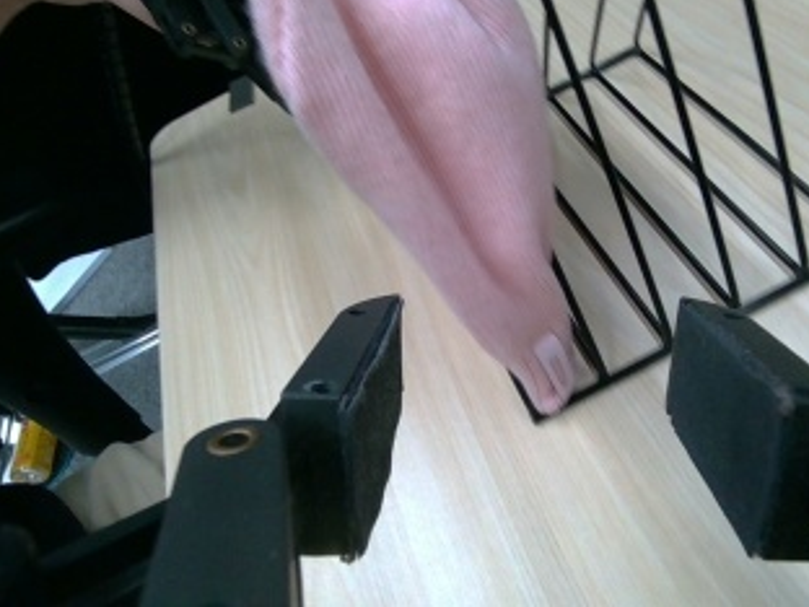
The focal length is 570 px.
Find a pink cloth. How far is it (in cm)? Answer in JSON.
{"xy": [400, 60], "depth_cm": 14.8}
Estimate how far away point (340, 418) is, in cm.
7.1
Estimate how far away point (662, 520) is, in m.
0.201
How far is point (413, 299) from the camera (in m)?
0.289
